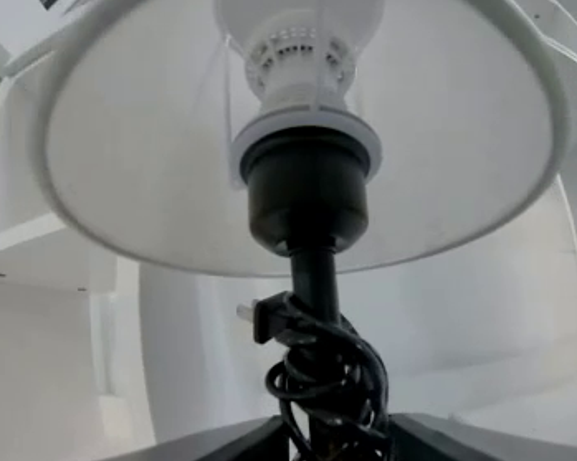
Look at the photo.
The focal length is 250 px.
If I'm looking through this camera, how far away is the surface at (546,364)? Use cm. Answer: about 25.2 cm
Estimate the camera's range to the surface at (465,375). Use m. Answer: about 0.273 m
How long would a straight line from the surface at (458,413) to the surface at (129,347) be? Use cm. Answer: about 54.3 cm
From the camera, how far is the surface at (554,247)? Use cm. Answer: about 34.0 cm
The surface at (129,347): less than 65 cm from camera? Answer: yep
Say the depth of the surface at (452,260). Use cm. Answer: about 35.4 cm
